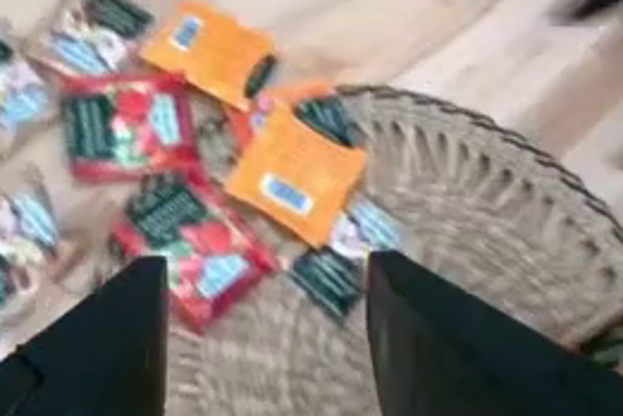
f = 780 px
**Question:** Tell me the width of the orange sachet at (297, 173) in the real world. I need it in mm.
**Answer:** 68

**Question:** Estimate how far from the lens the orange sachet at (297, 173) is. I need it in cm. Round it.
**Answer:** 46

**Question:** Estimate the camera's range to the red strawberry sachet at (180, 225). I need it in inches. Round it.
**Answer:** 17

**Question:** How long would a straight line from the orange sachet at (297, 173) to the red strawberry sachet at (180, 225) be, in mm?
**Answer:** 78

